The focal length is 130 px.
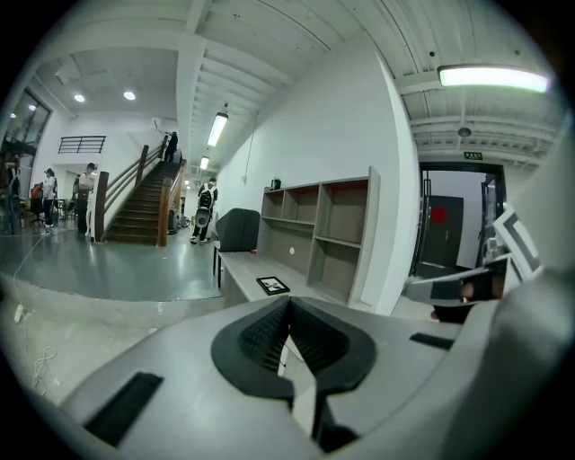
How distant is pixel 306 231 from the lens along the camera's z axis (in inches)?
35.18

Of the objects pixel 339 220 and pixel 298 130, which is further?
pixel 298 130

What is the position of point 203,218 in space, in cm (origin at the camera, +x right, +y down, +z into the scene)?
(-178.9, -24.0, 266.9)

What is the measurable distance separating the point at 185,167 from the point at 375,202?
5.227m

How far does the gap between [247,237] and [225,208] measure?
6.617 ft

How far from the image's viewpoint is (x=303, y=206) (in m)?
0.948

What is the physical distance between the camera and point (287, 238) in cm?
106.0

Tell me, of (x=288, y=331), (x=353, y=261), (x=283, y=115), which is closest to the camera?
(x=288, y=331)

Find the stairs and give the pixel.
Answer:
[139, 208]

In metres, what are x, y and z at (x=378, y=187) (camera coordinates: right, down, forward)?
(0.417, -0.193, 0.532)

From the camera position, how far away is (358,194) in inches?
24.94

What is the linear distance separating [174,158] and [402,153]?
21.731 feet

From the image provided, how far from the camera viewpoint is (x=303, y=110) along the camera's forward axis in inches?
39.33

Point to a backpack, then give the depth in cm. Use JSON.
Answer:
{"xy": [208, 202], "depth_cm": 273.7}

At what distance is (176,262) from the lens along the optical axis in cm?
161.6

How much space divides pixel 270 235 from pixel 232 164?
99.35 inches

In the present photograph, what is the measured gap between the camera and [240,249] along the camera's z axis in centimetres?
126.9

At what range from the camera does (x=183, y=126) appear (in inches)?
77.22

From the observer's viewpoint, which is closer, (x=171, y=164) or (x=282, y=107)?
(x=282, y=107)
